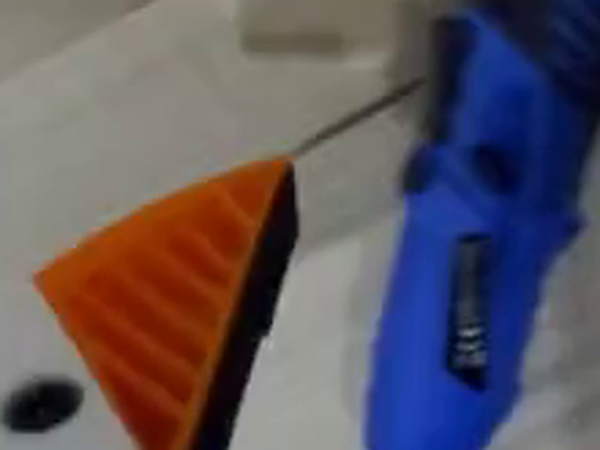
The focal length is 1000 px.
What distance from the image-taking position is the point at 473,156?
26.6cm

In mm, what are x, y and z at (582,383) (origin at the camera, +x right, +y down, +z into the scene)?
(100, 57, 349)

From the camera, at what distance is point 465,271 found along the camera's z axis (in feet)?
0.908

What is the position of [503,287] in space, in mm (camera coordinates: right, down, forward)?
(57, 18, 281)

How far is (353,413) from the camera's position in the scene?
35.4 cm

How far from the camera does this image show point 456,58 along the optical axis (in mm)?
264

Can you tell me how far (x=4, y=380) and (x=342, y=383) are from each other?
225mm

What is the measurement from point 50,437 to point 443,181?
167mm

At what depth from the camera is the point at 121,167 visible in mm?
319

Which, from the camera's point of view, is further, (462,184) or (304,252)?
(304,252)

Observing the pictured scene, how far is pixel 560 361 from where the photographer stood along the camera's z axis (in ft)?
1.131

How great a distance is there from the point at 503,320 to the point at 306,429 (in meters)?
0.101

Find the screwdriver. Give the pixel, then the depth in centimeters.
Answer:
(497, 192), 26.7 centimeters

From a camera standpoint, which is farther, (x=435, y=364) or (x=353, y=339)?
(x=353, y=339)

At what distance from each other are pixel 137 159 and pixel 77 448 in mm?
203

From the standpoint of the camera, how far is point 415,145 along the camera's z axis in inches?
12.09

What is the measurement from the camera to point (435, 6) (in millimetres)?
285

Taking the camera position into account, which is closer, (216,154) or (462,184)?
(462,184)
